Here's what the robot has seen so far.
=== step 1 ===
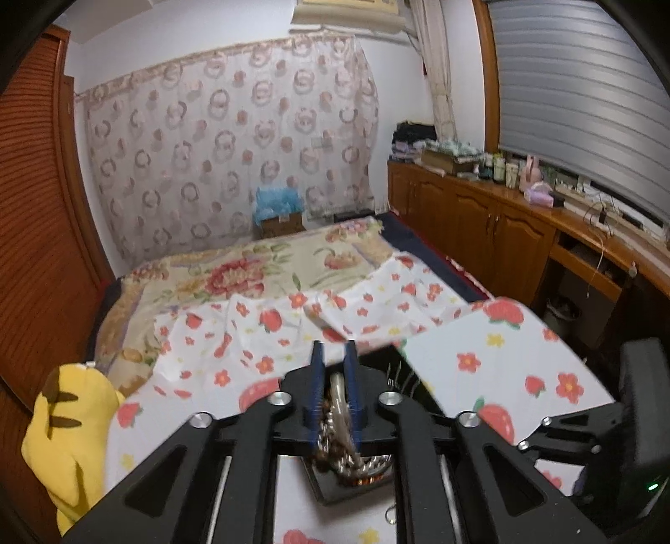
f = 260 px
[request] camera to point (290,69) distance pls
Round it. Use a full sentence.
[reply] From the viewpoint of this photo, point (290,69) is 1.4 meters away.
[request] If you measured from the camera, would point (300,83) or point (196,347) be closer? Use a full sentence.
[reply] Of point (300,83) and point (196,347), the lower depth value goes to point (196,347).
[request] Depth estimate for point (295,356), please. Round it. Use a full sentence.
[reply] From the viewpoint of this photo, point (295,356) is 0.7 meters away.
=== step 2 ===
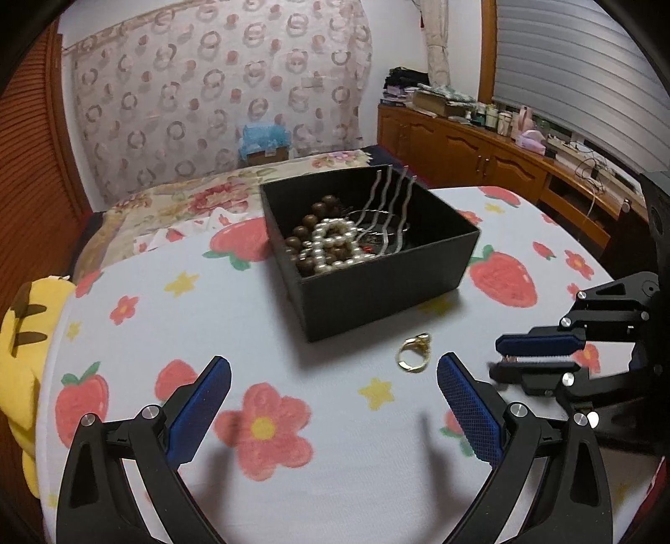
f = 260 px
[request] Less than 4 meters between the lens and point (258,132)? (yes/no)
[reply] Yes.
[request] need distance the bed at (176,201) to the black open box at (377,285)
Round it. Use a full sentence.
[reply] From the bed at (176,201) to the black open box at (377,285) it is 1.2 meters.
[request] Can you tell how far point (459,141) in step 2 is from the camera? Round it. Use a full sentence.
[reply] From where the picture was taken, point (459,141) in step 2 is about 1.2 meters away.
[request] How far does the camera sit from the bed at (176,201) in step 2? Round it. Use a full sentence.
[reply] Along the camera's viewing axis, the bed at (176,201) in step 2 is 1.0 meters out.
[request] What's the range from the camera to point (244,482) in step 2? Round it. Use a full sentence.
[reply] Point (244,482) in step 2 is at a depth of 0.1 meters.
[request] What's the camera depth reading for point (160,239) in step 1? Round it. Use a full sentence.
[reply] The depth of point (160,239) in step 1 is 1.7 meters.
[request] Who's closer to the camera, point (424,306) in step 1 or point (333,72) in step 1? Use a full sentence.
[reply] Of the two, point (424,306) in step 1 and point (333,72) in step 1, the one nearest the camera is point (424,306) in step 1.
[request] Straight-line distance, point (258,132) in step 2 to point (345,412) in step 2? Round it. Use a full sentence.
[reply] The direct distance between point (258,132) in step 2 and point (345,412) in step 2 works out to 2.0 meters.
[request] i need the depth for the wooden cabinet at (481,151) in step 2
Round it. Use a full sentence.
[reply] The wooden cabinet at (481,151) in step 2 is at a depth of 1.1 meters.
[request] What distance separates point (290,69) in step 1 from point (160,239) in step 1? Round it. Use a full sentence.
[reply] The distance from point (290,69) in step 1 to point (160,239) in step 1 is 1.6 meters.
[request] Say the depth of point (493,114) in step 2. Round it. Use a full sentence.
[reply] Point (493,114) in step 2 is at a depth of 1.2 meters.
